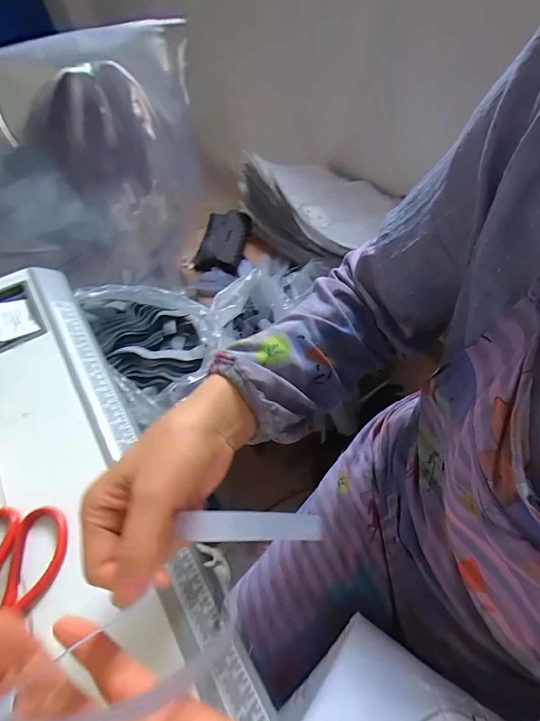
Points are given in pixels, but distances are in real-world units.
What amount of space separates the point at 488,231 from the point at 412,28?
1.935 ft

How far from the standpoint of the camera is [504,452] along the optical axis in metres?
0.22

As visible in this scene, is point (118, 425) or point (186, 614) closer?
point (186, 614)

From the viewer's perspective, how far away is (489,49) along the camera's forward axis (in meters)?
0.73

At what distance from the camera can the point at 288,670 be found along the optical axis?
377mm

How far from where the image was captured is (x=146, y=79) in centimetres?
71.4

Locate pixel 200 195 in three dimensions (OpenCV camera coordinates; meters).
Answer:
(-0.192, -0.460, 1.132)

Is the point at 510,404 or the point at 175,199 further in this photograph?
the point at 175,199

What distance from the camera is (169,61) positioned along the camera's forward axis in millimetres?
741

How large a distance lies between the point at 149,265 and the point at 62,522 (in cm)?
73.5

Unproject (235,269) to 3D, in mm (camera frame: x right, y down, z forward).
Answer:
(-95, -253, 1115)

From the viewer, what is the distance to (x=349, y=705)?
0.26 m

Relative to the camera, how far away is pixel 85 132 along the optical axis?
2.682 ft

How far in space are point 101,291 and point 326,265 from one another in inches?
18.37

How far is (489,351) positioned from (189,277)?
0.96m

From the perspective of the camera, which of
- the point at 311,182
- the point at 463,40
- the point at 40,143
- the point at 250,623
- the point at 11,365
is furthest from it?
the point at 311,182

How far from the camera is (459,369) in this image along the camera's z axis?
28.0 centimetres

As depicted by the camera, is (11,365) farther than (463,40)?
No

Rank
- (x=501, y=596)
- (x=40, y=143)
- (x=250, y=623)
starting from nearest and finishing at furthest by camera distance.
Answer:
(x=501, y=596) < (x=250, y=623) < (x=40, y=143)

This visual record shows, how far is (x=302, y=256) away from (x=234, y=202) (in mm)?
355

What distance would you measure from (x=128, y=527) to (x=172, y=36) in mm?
839

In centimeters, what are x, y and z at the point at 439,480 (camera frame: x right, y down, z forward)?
(16.9, 12.0, 36.1)

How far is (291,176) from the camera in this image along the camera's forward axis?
1095 millimetres
